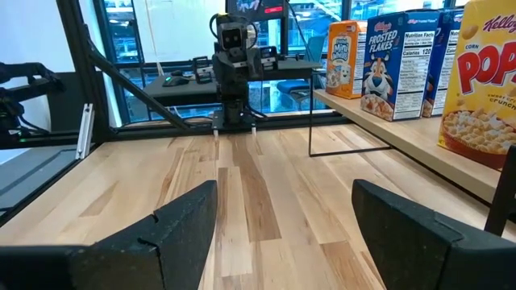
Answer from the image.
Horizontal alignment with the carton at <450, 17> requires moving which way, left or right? The answer is right.
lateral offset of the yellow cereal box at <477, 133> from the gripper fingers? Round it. 6in to the right, approximately.
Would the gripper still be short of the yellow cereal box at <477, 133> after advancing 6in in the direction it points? No
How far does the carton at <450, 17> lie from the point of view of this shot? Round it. 11in or so.
